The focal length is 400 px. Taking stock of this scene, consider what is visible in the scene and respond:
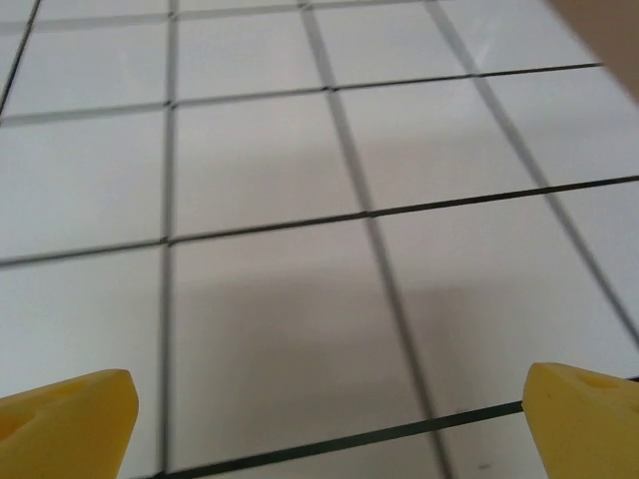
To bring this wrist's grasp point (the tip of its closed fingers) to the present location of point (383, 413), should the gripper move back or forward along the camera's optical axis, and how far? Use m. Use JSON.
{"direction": "forward", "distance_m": 0.062}

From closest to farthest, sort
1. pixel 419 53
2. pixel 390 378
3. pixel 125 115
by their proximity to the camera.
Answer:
pixel 390 378, pixel 125 115, pixel 419 53

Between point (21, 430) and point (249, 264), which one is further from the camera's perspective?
point (249, 264)

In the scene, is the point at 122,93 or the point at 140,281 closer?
the point at 140,281

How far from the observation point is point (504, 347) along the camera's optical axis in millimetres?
171

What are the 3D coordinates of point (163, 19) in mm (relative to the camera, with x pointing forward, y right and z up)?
(294, -118, 169)

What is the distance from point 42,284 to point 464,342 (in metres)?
0.193

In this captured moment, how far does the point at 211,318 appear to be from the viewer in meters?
0.173

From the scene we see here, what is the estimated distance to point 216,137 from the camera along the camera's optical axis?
23.1cm

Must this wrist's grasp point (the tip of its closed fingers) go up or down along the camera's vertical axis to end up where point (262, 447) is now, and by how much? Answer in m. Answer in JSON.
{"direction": "down", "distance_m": 0.042}

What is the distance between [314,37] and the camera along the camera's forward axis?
288 mm

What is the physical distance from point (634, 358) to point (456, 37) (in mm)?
242

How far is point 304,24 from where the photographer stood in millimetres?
296

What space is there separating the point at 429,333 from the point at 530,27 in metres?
0.273

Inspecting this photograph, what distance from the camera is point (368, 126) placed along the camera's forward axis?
9.47 inches

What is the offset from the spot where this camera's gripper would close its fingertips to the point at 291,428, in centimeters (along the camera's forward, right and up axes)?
(5.8, -1.3, -3.7)

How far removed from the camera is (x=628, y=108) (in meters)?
0.258

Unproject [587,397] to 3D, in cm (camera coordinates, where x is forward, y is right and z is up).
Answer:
(7.2, 4.9, -2.8)

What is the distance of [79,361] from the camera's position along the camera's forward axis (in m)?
0.162

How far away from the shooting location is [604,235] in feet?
0.670

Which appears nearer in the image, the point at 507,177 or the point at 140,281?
the point at 140,281

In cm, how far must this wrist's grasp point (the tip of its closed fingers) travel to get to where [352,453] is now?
7.1

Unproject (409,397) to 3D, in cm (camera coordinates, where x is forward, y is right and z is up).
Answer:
(15.8, 3.7, -6.2)

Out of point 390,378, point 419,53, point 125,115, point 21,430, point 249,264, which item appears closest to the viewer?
point 21,430

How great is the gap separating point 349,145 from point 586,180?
137 mm

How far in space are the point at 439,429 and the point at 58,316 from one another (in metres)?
0.168

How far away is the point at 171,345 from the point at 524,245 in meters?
0.175
